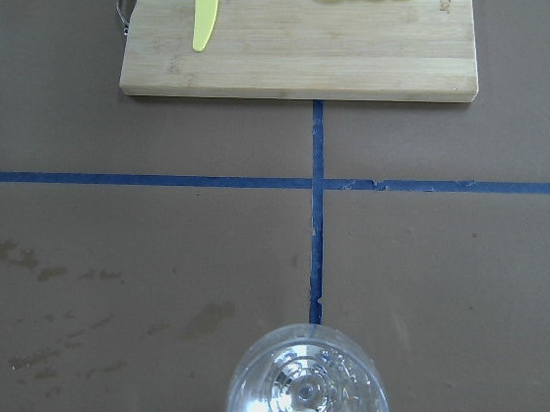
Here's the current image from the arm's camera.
Give an estimate of the distance between the spot at pixel (27, 40) and the spot at pixel (434, 139). Answer in mm. -> 419 millimetres.
How far from the camera would you say the spot at pixel (95, 334) is, in mm? -> 381 millimetres.
Is the spot at pixel (27, 40) nearer to the camera than the spot at pixel (451, 325), or the other way round? -> The spot at pixel (451, 325).
Compute the depth of the spot at pixel (167, 95) in camera coordinates. Answer in mm. -> 436 millimetres.
Report the depth value at the spot at pixel (438, 112). Answer in mm. -> 423 millimetres.
